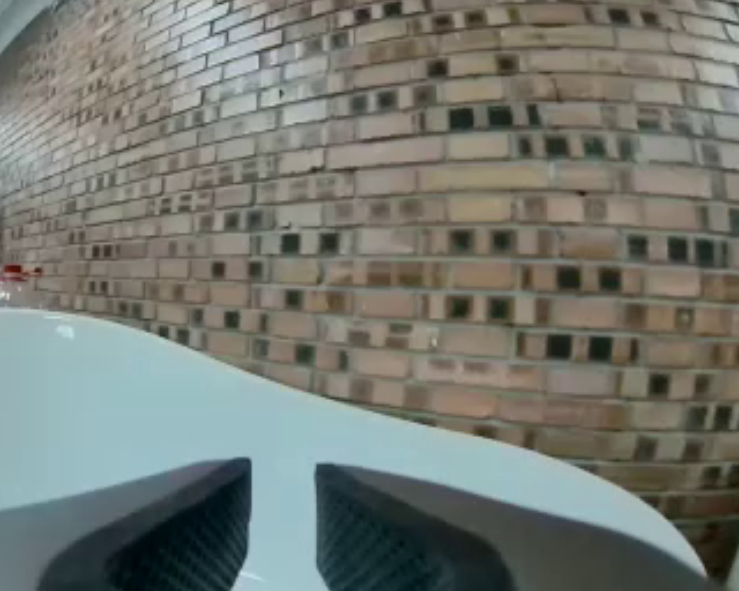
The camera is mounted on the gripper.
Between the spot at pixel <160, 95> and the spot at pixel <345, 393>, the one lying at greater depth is the spot at pixel <160, 95>.
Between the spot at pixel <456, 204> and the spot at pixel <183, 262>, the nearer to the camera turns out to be the spot at pixel <456, 204>.
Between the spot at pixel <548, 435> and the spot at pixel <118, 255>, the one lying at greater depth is the spot at pixel <118, 255>.
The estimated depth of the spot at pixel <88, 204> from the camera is 37 inches.
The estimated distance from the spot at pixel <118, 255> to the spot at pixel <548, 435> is 47 inches.
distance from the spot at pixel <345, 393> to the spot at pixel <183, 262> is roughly 21 inches
